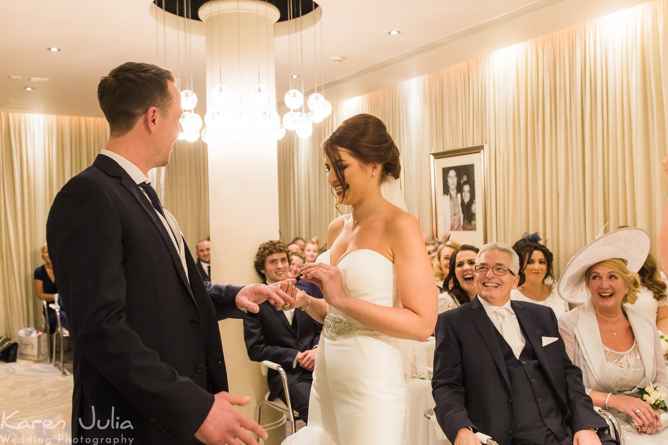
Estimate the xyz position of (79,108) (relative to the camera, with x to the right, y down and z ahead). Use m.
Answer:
(-4.30, -1.93, 9.52)

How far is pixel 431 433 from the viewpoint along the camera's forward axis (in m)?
3.24

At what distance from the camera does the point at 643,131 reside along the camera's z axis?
18.3ft

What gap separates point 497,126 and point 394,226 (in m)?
5.13

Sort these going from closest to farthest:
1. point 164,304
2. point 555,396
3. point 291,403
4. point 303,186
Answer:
point 164,304, point 555,396, point 291,403, point 303,186

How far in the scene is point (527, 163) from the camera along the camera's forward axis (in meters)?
6.62

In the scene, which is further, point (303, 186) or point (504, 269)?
point (303, 186)

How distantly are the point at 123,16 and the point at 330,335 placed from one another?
4.22 meters

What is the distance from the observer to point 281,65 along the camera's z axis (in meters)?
7.07

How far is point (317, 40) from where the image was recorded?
6.17 meters

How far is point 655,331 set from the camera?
3379 mm

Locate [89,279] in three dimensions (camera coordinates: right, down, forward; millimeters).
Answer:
(-599, 140, 1378)

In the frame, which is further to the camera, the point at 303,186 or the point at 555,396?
the point at 303,186

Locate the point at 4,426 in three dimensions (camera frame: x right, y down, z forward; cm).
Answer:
(-305, 189, 520)

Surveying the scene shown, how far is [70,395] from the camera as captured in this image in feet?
20.6

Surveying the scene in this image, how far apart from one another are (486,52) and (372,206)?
5088 mm

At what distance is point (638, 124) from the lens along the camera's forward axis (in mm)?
5598

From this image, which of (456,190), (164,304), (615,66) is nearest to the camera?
(164,304)

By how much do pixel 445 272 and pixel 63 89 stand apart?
6.10 metres

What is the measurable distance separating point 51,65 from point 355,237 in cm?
597

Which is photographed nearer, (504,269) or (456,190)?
(504,269)

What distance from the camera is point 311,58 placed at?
6.91 meters

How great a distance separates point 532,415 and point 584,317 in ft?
2.98
